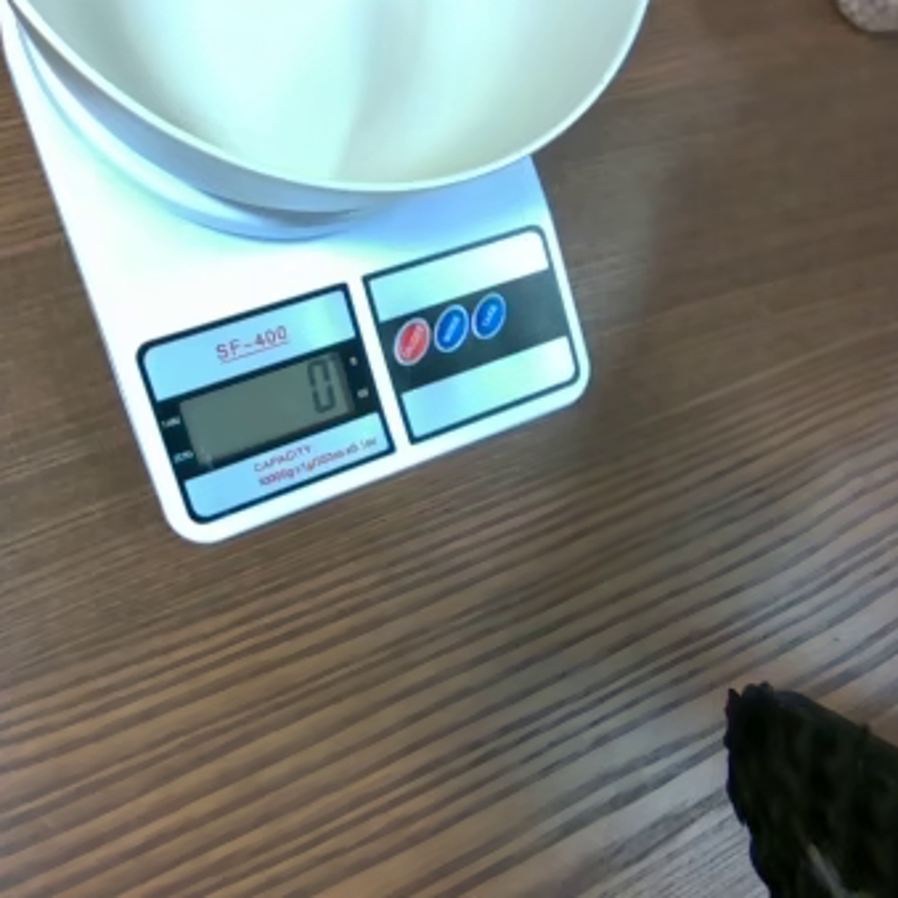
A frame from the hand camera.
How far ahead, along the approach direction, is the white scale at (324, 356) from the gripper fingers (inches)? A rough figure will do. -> 7
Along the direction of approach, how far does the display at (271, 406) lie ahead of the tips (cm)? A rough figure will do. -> 16
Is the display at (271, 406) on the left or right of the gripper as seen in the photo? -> left
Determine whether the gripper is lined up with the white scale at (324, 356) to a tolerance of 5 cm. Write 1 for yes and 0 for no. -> 1
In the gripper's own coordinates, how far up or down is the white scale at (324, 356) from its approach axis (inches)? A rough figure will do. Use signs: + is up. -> -1
